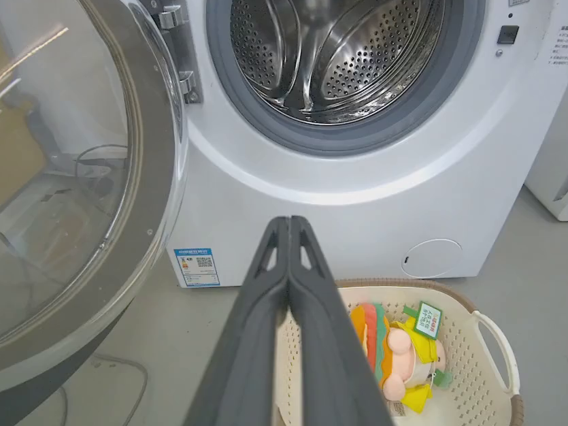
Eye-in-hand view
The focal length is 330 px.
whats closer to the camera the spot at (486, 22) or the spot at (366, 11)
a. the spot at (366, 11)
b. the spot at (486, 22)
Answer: b
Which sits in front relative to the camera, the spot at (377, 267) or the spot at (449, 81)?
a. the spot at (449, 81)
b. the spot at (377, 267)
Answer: a
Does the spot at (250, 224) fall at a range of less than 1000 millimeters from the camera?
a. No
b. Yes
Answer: b
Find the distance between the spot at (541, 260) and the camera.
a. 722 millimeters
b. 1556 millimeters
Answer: a
